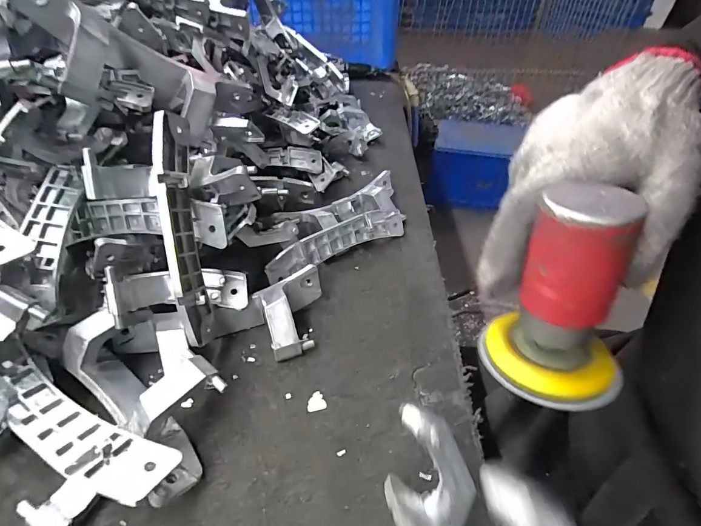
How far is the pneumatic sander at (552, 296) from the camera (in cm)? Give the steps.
Edge pixels: (576, 182), (542, 407)
Actual size ~ 11.8 cm
Size in the image = sqrt((576 - 542)**2 + (407 - 182)**2) = 228 px
Focal length ~ 380 px
Depth = focal length * actual size / size in the image = 380 * 11.8 / 228 = 19.7 cm
